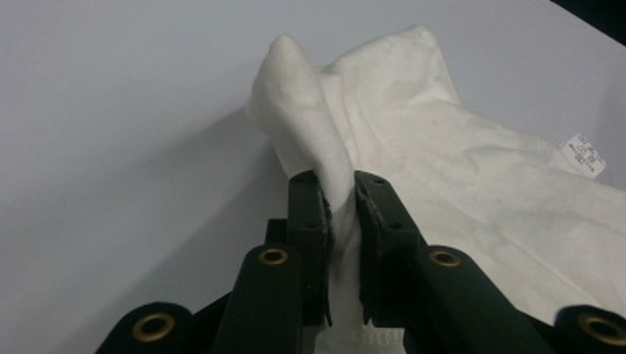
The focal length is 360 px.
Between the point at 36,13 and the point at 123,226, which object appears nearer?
the point at 123,226

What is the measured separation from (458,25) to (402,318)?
233 millimetres

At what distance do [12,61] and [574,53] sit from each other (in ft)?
1.160

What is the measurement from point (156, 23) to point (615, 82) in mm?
320

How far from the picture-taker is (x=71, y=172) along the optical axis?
0.389 feet

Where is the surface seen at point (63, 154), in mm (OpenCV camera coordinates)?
(-87, -8, 121)

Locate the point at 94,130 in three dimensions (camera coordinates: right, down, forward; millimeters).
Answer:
(-81, -17, 129)

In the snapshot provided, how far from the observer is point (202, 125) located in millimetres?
144

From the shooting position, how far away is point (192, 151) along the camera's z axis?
13.6 centimetres

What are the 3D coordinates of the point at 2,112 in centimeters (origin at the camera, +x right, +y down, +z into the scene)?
(-11.0, -2.3, 12.3)

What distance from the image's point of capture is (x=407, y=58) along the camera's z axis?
0.531 ft

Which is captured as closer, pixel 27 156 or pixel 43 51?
pixel 27 156

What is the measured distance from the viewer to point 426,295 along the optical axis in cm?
6.3

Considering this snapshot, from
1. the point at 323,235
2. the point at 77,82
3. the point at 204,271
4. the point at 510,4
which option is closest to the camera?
the point at 323,235

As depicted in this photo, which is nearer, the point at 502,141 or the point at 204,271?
the point at 204,271

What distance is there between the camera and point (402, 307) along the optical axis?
76mm

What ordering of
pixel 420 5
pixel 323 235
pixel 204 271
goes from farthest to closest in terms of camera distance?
pixel 420 5, pixel 204 271, pixel 323 235

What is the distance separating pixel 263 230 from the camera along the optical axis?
12.8cm

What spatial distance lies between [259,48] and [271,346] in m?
0.158

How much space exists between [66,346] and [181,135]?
78 mm

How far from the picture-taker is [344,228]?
9.1cm

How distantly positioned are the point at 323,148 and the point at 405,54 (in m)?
0.091

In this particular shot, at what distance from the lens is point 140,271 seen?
109mm
